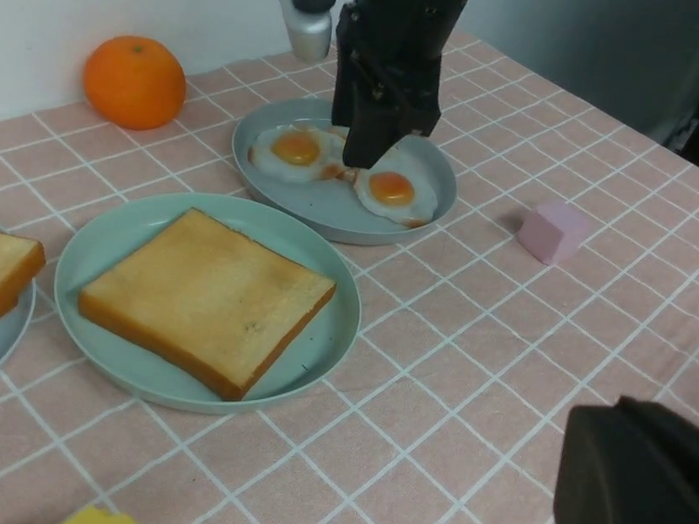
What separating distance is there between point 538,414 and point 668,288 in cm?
20.6

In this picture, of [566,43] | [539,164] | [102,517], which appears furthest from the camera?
[566,43]

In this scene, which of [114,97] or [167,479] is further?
[114,97]

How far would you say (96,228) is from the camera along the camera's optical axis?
0.491 metres

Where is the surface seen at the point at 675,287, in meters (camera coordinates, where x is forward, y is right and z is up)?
(0.640, 0.268, -0.021)

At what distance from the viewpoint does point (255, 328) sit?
449mm

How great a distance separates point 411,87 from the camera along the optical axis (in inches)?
18.90

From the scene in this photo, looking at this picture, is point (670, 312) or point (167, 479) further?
point (670, 312)

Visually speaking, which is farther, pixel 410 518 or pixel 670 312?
pixel 670 312

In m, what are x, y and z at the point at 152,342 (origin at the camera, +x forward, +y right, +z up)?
(0.438, -0.115, -0.047)

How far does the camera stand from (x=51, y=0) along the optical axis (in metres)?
0.559

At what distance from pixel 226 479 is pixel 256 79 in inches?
17.72

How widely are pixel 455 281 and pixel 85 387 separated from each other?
11.23 inches

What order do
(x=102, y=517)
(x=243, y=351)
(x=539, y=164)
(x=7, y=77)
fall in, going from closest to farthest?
(x=102, y=517) → (x=243, y=351) → (x=7, y=77) → (x=539, y=164)

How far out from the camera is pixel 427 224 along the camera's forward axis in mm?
587

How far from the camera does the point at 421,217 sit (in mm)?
613

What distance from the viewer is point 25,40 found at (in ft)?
1.844

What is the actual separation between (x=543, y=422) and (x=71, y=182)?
1.220 feet

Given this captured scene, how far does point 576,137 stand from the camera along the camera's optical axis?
81.6cm

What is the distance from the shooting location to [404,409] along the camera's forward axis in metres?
0.483

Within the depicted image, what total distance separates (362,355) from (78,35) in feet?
1.111

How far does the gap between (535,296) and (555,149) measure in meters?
0.248

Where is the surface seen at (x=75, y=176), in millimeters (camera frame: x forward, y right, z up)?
(560, -203, 64)
